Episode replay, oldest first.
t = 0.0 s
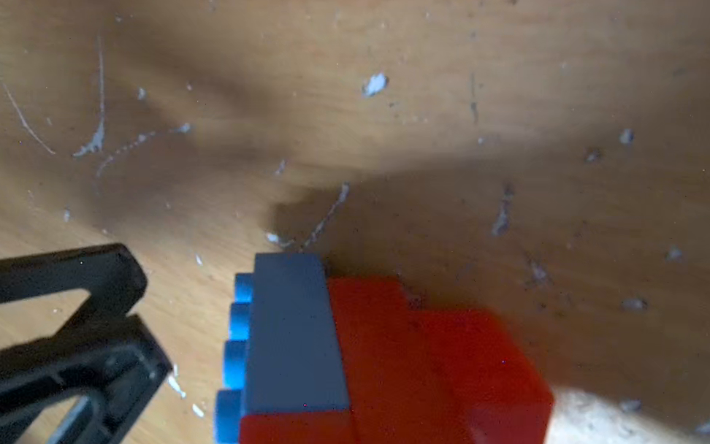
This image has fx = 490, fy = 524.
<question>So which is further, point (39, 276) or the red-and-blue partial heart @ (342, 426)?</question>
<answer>point (39, 276)</answer>
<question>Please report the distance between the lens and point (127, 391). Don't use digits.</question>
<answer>ten centimetres</answer>
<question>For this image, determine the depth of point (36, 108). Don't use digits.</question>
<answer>twenty-one centimetres</answer>
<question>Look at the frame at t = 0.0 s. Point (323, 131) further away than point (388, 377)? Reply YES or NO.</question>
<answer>YES</answer>
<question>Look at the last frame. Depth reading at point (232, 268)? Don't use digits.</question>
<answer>sixteen centimetres</answer>
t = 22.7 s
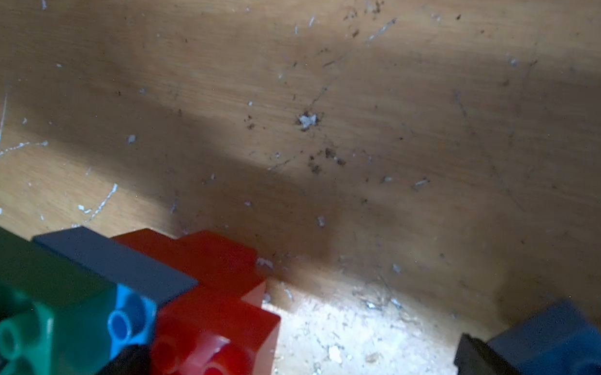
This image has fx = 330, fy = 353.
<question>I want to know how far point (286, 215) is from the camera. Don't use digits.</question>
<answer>fourteen centimetres</answer>
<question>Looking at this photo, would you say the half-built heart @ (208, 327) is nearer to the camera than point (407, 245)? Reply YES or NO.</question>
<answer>YES</answer>
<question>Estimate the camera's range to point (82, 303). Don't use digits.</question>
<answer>nine centimetres</answer>
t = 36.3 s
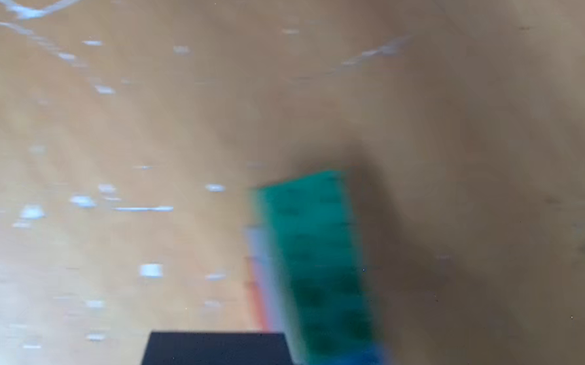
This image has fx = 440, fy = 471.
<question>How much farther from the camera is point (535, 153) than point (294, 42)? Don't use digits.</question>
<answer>five centimetres</answer>
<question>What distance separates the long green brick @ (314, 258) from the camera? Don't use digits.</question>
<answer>eighteen centimetres</answer>
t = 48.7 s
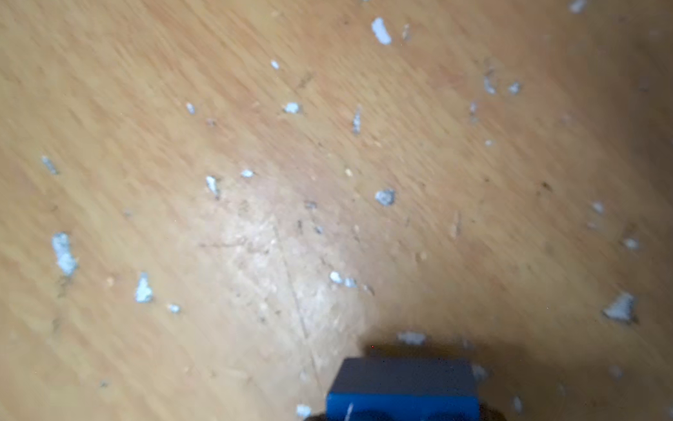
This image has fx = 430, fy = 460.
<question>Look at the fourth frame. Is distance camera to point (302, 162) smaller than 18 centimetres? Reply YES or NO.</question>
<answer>YES</answer>
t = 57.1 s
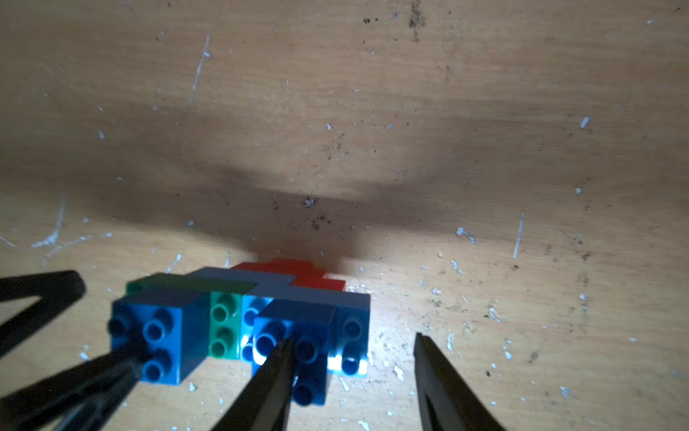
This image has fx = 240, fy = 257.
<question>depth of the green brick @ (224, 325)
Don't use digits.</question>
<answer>eleven centimetres</answer>
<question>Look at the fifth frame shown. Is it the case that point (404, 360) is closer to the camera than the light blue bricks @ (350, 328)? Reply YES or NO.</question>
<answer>NO</answer>
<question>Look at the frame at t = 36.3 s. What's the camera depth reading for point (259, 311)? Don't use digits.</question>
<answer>twenty-four centimetres</answer>
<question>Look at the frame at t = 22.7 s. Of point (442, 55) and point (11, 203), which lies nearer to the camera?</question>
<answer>point (442, 55)</answer>
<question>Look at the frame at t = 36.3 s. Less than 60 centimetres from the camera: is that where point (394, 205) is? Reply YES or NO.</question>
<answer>YES</answer>
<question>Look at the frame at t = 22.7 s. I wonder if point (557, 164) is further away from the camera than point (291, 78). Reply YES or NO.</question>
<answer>NO</answer>
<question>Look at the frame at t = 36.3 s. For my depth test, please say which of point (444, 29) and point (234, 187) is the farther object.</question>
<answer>point (444, 29)</answer>
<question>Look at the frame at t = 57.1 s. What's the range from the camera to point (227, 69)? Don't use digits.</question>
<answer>nineteen centimetres</answer>
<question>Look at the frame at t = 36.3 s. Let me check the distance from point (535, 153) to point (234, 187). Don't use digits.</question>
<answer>nineteen centimetres</answer>
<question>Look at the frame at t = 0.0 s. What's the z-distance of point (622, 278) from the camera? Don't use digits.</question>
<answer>ten centimetres</answer>
